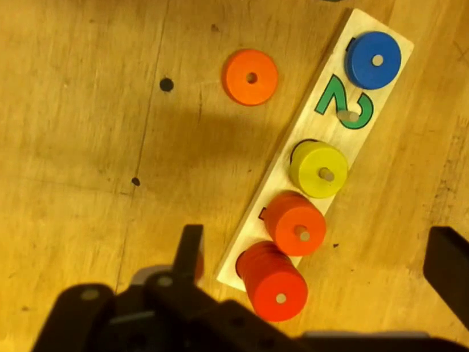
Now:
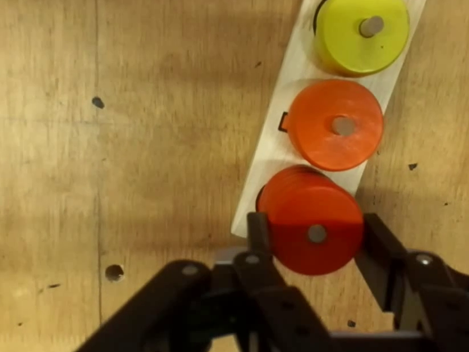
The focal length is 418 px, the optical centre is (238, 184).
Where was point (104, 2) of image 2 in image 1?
[152, 117]
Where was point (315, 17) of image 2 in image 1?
[292, 153]
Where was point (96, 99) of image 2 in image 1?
[135, 179]
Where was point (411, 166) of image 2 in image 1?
[334, 245]
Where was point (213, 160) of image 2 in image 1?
[209, 228]
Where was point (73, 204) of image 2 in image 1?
[104, 248]
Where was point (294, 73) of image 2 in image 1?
[274, 184]
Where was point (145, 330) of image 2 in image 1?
on the gripper
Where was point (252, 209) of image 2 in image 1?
[233, 265]
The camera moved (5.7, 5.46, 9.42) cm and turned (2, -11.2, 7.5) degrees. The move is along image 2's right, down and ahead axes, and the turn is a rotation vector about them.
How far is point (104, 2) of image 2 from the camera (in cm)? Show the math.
Match in image 1: (152, 117)
Lens distortion: small
With the camera's turn undone = (152, 117) rotated by (-2, 11.2, -7.5) degrees = (228, 139)
Parallax in y = 139 - 2 = 137 px
Pixels from centre = 139 - 184 = -45 px
Depth = (focal length × move down - pixels from centre × move ahead) / parallax = (418 × 5.46 - (-45) × 9.42) / 137 = (2282.28 - (-423.9)) / 137 = 2706.18 / 137 = 19.8 cm
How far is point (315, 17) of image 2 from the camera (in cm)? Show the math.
Match in image 1: (292, 153)
Lens distortion: small
With the camera's turn undone = (292, 153) rotated by (-2, 11.2, -7.5) degrees = (374, 154)
Parallax in y = 154 - 17 = 137 px
Pixels from centre = 154 - 184 = -30 px
Depth = (focal length × move down - pixels from centre × move ahead) / parallax = (418 × 5.46 - (-30) × 9.42) / 137 = (2282.28 - (-282.6)) / 137 = 2564.88 / 137 = 18.7 cm
